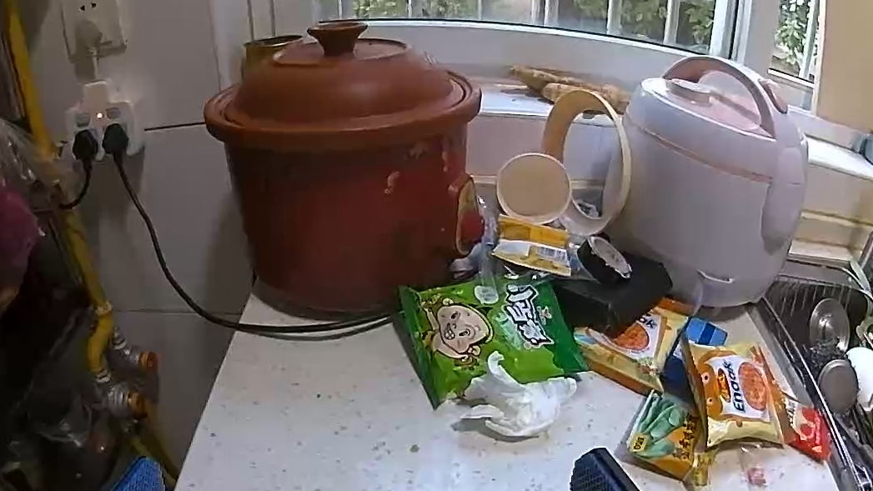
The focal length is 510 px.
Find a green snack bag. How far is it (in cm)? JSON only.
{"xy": [488, 334], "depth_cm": 38.4}
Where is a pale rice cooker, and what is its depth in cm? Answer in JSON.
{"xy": [713, 192], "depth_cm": 35.1}
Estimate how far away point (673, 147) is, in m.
0.365
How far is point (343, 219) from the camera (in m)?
0.384
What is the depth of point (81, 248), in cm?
65.1
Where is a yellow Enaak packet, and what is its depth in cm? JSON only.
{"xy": [738, 393], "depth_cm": 31.5}
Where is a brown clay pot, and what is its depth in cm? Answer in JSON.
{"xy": [346, 167], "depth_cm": 35.5}
